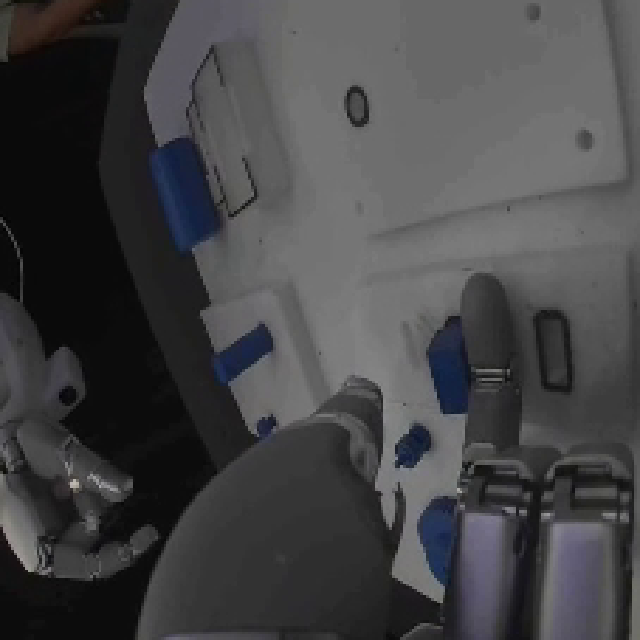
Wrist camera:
How far from the camera would you say the spot at [452, 460] is? About 7.2 inches.
how far away is the spot at [551, 297] from the camera in this shot About 4.1 inches.
The spot at [345, 272] and the spot at [446, 252]: which of them is farther from the lens? The spot at [345, 272].
depth check: the spot at [446, 466] vs the spot at [579, 128], which is farther The spot at [446, 466].
